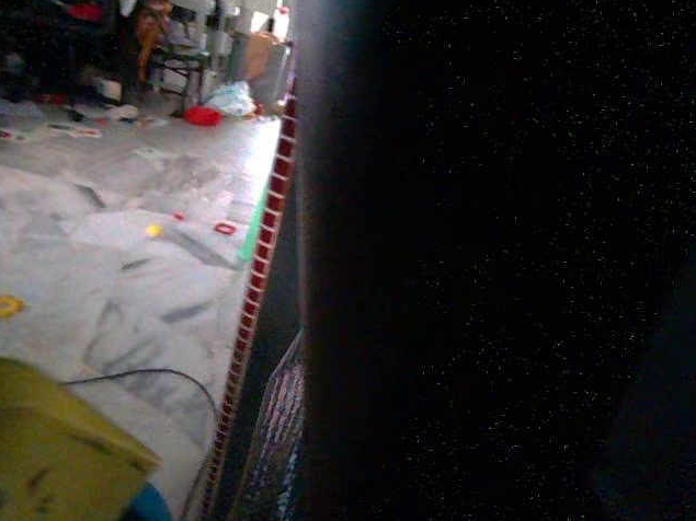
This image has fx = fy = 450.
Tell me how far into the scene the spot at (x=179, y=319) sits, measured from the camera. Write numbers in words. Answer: One hundred seventeen centimetres.
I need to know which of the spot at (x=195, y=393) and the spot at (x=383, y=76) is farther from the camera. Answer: The spot at (x=195, y=393).
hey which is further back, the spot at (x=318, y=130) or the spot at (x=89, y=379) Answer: The spot at (x=89, y=379).
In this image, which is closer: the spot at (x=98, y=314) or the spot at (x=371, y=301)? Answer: The spot at (x=371, y=301).
